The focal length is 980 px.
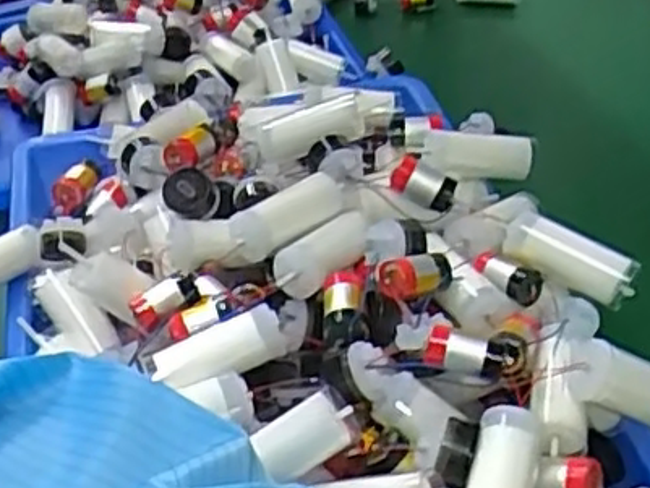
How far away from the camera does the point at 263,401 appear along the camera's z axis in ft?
1.180

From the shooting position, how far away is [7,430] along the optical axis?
11.39 inches

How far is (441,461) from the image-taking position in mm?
324

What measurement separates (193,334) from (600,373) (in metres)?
0.144

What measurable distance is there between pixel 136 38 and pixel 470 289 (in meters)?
0.366

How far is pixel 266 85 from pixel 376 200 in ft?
0.867

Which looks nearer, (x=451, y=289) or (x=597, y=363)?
(x=597, y=363)

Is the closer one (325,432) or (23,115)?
(325,432)

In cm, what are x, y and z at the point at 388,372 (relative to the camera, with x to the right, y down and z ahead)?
(2.2, 4.6, 35.1)

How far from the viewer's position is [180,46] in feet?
2.228

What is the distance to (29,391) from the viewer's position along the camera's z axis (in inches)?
11.75

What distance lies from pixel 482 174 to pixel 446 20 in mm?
422

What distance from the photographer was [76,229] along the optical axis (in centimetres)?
45.0

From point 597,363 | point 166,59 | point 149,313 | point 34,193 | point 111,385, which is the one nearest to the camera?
point 111,385

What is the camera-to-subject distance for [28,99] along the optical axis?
0.666 meters

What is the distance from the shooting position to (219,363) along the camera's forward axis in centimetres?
35.6

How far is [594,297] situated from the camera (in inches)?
15.70

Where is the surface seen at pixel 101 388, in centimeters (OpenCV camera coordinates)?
(-7.0, 4.5, 30.4)

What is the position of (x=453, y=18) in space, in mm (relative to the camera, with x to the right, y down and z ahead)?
(112, -197, 861)

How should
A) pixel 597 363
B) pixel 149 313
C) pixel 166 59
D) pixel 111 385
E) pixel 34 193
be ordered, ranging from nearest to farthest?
1. pixel 111 385
2. pixel 597 363
3. pixel 149 313
4. pixel 34 193
5. pixel 166 59

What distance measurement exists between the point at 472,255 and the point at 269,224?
3.42 inches

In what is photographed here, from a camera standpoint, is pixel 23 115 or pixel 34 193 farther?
pixel 23 115

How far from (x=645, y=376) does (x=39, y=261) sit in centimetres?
27.6
